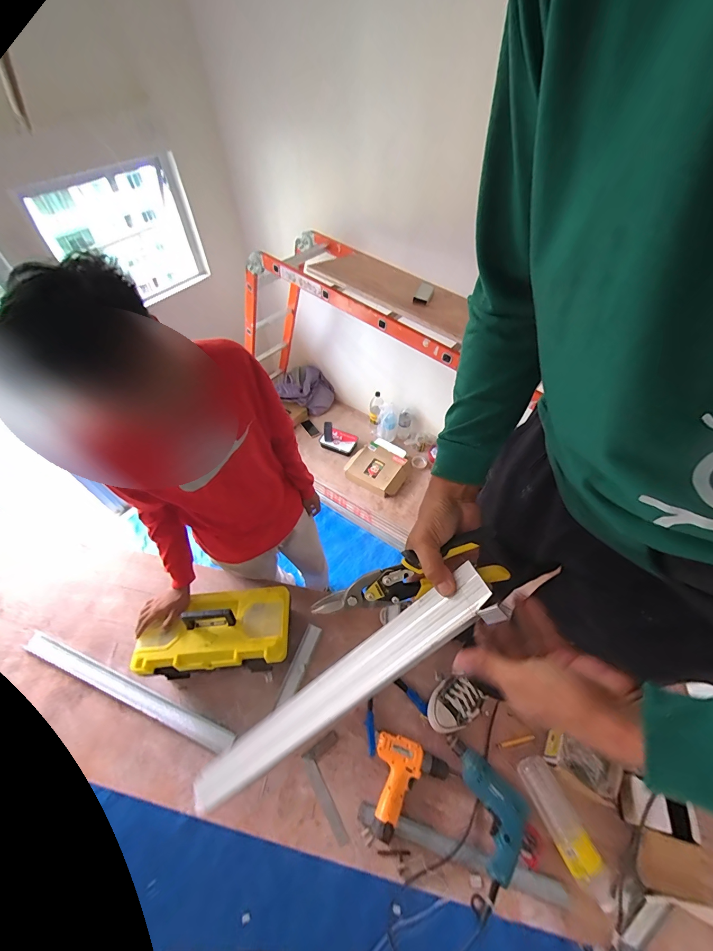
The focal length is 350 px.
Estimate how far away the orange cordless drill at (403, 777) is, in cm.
87.1
